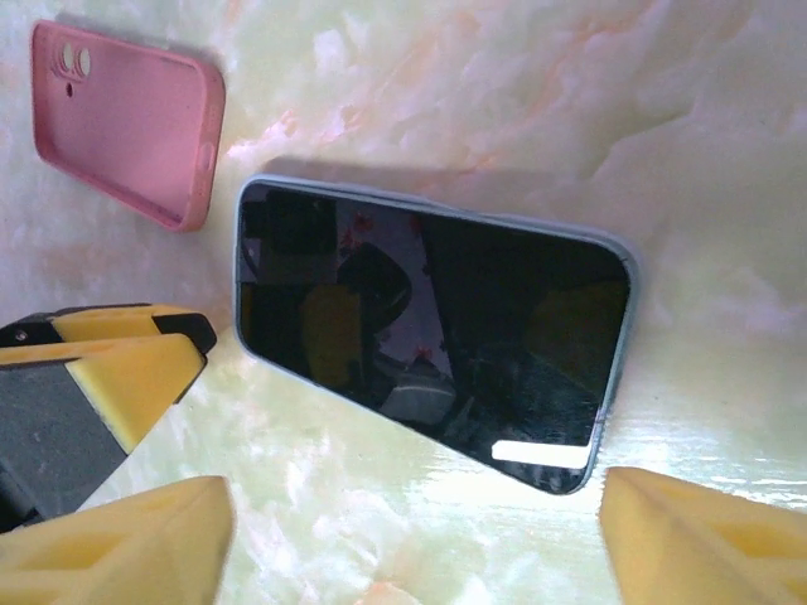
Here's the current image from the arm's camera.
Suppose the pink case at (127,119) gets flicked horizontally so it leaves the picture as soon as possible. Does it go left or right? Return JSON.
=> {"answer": "left"}
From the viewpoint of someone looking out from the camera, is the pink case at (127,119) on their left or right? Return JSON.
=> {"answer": "left"}
